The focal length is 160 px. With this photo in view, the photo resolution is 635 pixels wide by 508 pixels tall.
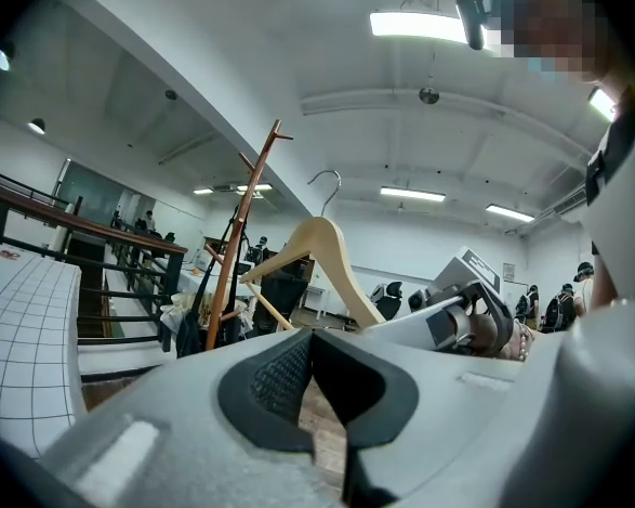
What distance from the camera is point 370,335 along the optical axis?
0.318 ft

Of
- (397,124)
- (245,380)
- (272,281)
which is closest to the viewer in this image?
(245,380)

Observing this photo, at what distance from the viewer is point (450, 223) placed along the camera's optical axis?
11.817 feet

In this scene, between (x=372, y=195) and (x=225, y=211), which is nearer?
(x=372, y=195)

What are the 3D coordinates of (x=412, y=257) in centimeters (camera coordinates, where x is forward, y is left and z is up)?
(378.0, -237.1, -8.8)

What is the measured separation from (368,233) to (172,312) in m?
4.224

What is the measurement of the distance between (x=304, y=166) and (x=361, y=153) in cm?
116.9

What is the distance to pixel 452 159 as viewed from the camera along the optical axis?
85.52 inches

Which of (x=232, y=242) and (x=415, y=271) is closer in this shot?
(x=232, y=242)

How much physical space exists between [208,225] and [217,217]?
0.572 m

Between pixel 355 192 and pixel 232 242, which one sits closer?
pixel 232 242

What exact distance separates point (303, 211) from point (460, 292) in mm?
2975

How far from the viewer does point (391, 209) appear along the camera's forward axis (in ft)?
13.342

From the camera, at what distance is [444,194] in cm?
240.1

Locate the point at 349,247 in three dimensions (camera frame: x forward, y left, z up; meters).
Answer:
(4.252, -0.853, 0.170)

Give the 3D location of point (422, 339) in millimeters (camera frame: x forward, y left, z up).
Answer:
(90, -68, -56)

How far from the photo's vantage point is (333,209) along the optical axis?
170.79 inches

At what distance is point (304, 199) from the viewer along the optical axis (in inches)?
105.05

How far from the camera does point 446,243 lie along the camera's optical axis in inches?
140.64

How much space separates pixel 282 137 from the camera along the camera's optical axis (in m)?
0.649

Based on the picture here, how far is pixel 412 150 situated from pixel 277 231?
4020 mm

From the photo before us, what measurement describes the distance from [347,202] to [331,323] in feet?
10.434

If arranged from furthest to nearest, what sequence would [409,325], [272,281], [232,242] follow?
[272,281] > [232,242] > [409,325]
